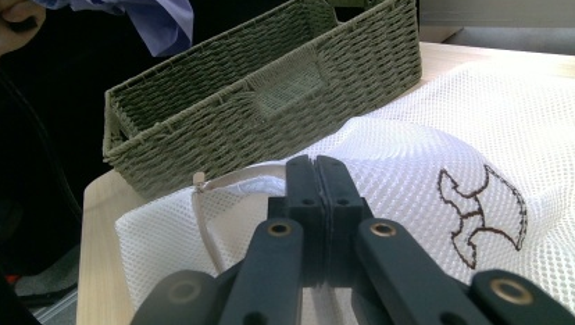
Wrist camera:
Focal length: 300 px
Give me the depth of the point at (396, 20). I'd say 35.4 centimeters.
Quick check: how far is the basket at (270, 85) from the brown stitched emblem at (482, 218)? About 22.4 centimeters.
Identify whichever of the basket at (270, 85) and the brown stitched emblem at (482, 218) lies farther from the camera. Probably the basket.
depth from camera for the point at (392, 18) 35.1 centimeters, roughly.
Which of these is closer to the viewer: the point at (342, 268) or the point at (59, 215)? The point at (342, 268).
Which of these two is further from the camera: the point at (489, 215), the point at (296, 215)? The point at (489, 215) is more distant.
